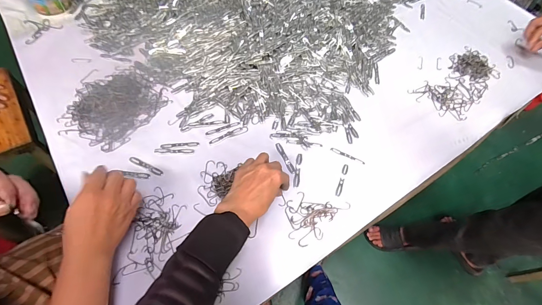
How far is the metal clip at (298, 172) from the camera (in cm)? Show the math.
Opposite edges: (299, 153), (295, 187)
Physical size: about 6.3 cm
Size in the image = sqrt((299 - 295)^2 + (187 - 153)^2) = 34 px
Focal length: about 280 px
Depth = focal length * physical size / size in the image = 280 * 6.3 / 34 = 51.9 cm
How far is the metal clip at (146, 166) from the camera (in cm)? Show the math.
Opposite edges: (129, 158), (162, 174)
Physical size: about 6.6 cm
Size in the image = sqrt((162 - 129)^2 + (174 - 158)^2) = 37 px
Depth = focal length * physical size / size in the image = 280 * 6.6 / 37 = 49.9 cm
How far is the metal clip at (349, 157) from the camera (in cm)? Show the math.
Opposite edges: (330, 148), (364, 164)
Physical size: about 7.2 cm
Size in the image = sqrt((364 - 330)^2 + (164 - 148)^2) = 38 px
Depth = focal length * physical size / size in the image = 280 * 7.2 / 38 = 53.1 cm
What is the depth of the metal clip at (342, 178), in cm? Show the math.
Opposite edges: (346, 164), (337, 196)
Physical size: about 6.1 cm
Size in the image = sqrt((346 - 337)^2 + (196 - 164)^2) = 33 px
Depth = focal length * physical size / size in the image = 280 * 6.1 / 33 = 51.8 cm
